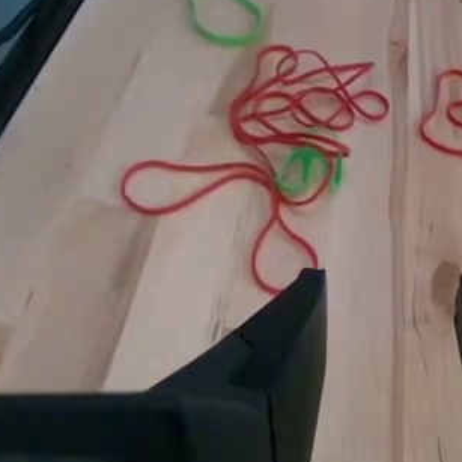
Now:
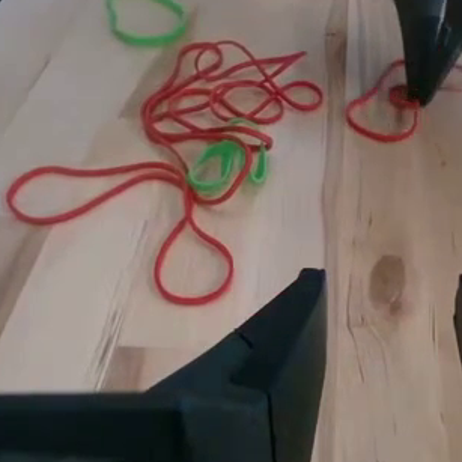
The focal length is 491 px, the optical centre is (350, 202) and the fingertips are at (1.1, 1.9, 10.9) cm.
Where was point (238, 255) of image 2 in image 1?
[321, 253]
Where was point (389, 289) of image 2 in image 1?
[446, 292]
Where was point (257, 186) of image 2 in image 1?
[334, 191]
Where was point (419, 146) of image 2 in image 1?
out of view
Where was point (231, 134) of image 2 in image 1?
[309, 139]
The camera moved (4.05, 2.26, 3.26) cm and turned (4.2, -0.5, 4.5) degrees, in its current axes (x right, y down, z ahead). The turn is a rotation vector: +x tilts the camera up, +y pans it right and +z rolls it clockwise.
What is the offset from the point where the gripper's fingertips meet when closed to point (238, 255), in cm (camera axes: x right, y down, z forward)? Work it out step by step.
Same point in image 1: (321, 253)
Lens distortion: small
Without the rotation = (321, 253) rotated by (-4.2, 0.5, -4.5) degrees = (331, 292)
Disparity in x = 331 - 238 = 93 px
Pixels from centre = 331 - 350 = -19 px
Depth = (focal length * move right - pixels from centre * move ahead) / disparity = (491 * 4.05 - (-19) * 3.26) / 93 = (1988.55 - (-61.94)) / 93 = 2050.49 / 93 = 22.0 cm
Right of the camera = (x - centre x) * depth / focal length = (238 - 350) * 22.0 / 491 = -5.0 cm
Down from the camera = (y - centre y) * depth / focal length = (255 - 202) * 22.0 / 491 = 2.4 cm
Offset = (right, down, depth) - fingertips = (-5.0, 2.4, 22.0) - (1.1, 1.9, 10.9) = (-6.1, 0.5, 11.1) cm
If I closed now, would that point be between the fingertips? no
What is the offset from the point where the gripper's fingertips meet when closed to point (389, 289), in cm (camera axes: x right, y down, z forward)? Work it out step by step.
Same point in image 1: (446, 292)
Lens distortion: small
Without the rotation = (446, 292) rotated by (-4.2, 0.5, -4.5) degrees = (460, 322)
Disparity in x = 460 - 389 = 71 px
Pixels from centre = 460 - 350 = 110 px
Depth = (focal length * move right - pixels from centre * move ahead) / disparity = (491 * 4.05 - 110 * 3.26) / 71 = (1988.55 - 358.6) / 71 = 1629.95 / 71 = 23.0 cm
Right of the camera = (x - centre x) * depth / focal length = (389 - 350) * 23.0 / 491 = 1.8 cm
Down from the camera = (y - centre y) * depth / focal length = (289 - 202) * 23.0 / 491 = 4.1 cm
Offset = (right, down, depth) - fingertips = (1.8, 4.1, 23.0) - (1.1, 1.9, 10.9) = (0.7, 2.2, 12.1) cm
If I closed now, would that point be between the fingertips? no
